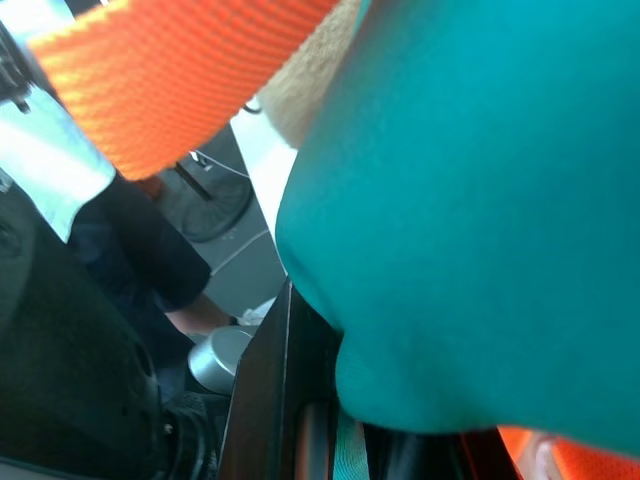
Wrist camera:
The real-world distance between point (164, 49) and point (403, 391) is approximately 6 cm.
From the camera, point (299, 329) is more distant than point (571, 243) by 2 cm.
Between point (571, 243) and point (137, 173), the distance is 6 cm.
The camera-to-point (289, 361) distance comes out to 6 cm.
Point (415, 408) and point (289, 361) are 2 cm apart.
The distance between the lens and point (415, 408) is 6 cm.
